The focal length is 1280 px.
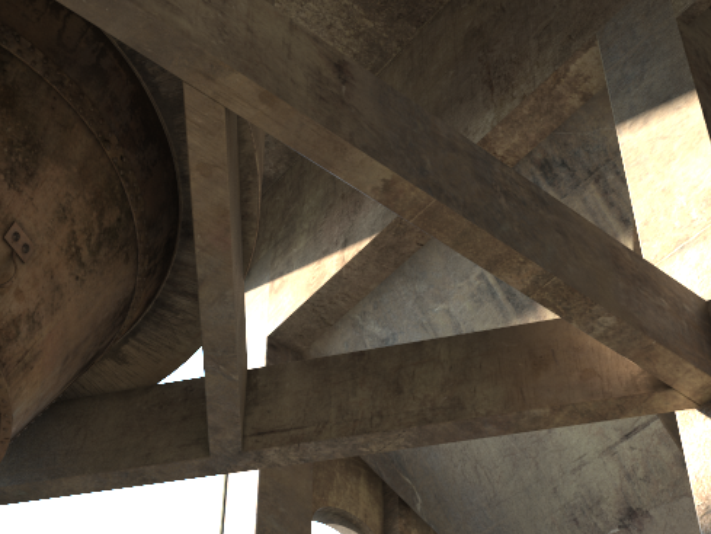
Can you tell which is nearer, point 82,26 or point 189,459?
point 82,26

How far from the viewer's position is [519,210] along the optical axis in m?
6.50

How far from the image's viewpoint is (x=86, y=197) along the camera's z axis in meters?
6.04

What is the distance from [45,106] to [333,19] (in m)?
6.63

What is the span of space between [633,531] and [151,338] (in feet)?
14.6

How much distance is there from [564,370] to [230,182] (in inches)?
89.0

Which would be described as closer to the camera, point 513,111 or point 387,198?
point 387,198

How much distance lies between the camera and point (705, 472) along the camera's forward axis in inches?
264

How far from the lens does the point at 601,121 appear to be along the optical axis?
1008 cm

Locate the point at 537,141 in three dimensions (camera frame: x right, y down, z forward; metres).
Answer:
(1.40, -0.95, 10.40)

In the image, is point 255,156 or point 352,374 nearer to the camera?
point 255,156

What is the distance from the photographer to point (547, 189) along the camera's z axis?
1037 cm

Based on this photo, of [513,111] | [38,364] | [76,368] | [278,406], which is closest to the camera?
[38,364]

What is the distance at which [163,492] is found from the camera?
2858cm

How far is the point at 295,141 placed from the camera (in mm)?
5773

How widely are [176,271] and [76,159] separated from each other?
4.36 feet

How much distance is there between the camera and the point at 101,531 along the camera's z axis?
2716 cm

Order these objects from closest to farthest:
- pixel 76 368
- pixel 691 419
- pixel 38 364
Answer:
pixel 38 364 → pixel 76 368 → pixel 691 419

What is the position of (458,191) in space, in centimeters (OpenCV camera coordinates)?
(48, -34, 620)

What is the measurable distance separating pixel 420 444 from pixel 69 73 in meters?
2.81

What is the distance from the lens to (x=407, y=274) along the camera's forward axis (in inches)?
441

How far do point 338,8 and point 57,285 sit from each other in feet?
22.1

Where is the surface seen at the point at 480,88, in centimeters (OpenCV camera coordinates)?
(99, -141, 1079)
